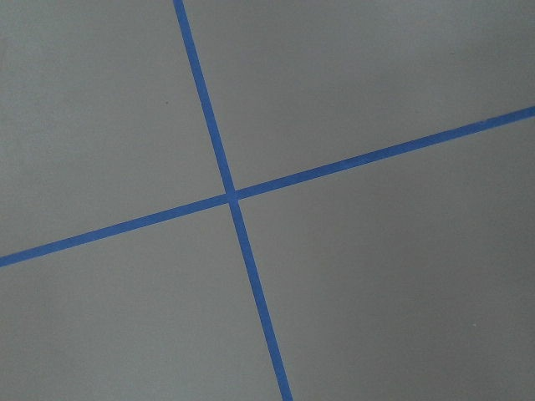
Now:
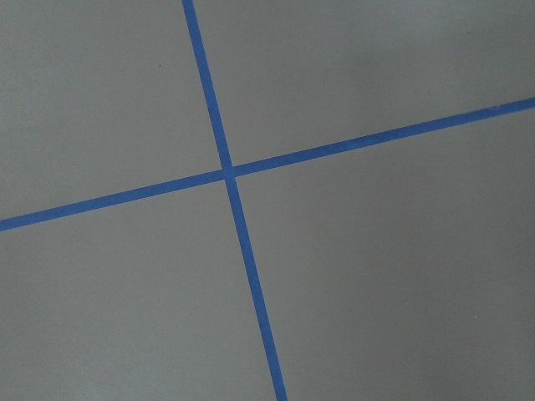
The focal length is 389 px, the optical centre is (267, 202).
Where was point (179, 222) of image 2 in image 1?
[188, 244]
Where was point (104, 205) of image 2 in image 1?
[119, 231]
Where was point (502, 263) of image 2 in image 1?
[498, 271]
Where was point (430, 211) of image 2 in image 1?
[424, 224]
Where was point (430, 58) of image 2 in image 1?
[415, 80]
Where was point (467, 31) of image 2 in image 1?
[450, 52]
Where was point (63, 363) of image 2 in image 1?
[87, 379]
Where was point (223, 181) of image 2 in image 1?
[227, 205]
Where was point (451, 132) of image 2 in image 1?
[440, 148]
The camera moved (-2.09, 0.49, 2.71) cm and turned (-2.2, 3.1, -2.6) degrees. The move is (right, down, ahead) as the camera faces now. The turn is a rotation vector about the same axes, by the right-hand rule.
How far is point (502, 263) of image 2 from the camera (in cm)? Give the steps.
Same point in image 1: (498, 271)
Lens distortion: small
Corrected for the turn = (498, 271) rotated by (2.2, -3.1, 2.6) degrees = (466, 263)
Parallax in x = 466 − 502 = -36 px
Pixels from centre = 466 − 267 = 199 px
Depth = (focal length × move right − pixels from centre × move ahead) ÷ parallax = (389 × (-2.09) − 199 × 2.71) ÷ (-36) = (-813.01 − 539.29) ÷ (-36) = -1352.3 ÷ (-36) = 37.6 cm
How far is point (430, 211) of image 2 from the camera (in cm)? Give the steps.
Same point in image 1: (424, 224)
Lens distortion: small
Corrected for the turn = (424, 224) rotated by (2.2, -3.1, 2.6) degrees = (399, 215)
Parallax in x = 399 − 430 = -31 px
Pixels from centre = 399 − 267 = 132 px
Depth = (focal length × move right − pixels from centre × move ahead) ÷ parallax = (389 × (-2.09) − 132 × 2.71) ÷ (-31) = (-813.01 − 357.72) ÷ (-31) = -1170.73 ÷ (-31) = 37.8 cm
